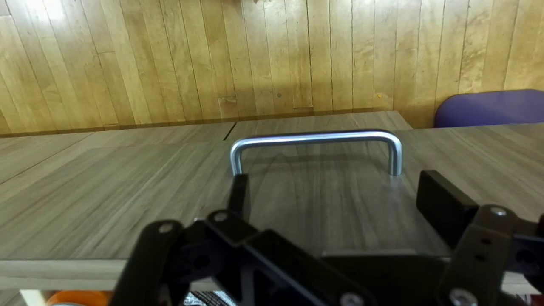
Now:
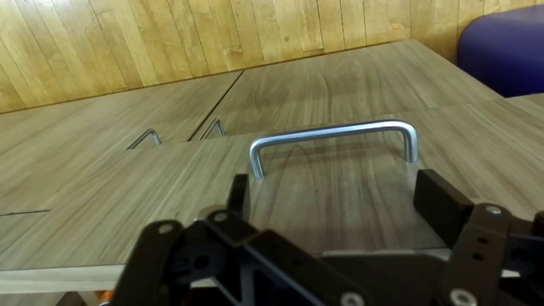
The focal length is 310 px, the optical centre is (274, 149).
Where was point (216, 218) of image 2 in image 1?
on the gripper
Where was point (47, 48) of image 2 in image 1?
[43, 79]
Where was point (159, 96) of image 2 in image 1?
[151, 140]
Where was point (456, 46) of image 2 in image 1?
[433, 118]
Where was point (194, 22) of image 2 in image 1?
[193, 71]
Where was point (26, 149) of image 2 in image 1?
[12, 190]
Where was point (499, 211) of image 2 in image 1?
on the gripper
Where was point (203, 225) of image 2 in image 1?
on the gripper
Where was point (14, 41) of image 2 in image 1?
[10, 69]
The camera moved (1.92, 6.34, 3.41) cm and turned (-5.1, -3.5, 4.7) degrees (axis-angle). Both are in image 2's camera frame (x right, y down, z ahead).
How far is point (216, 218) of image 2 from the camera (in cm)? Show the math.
Match in image 1: it moves with the camera, so can't triangulate
Depth by eye ≈ 11.1 cm
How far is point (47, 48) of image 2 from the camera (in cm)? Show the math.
Match in image 1: (43, 79)
Lens distortion: small
Without the rotation = (43, 79) rotated by (5.1, 3.5, -4.7) degrees = (61, 71)
Shift in y = 71 - 48 = 23 px
Pixels from centre = 71 - 149 = -78 px
Depth = (focal length · move down - pixels from centre · move ahead) / shift = (310 · 6.34 - (-78) · 3.41) / 23 = (1965.4 - (-265.98)) / 23 = 2231.38 / 23 = 97.0 cm
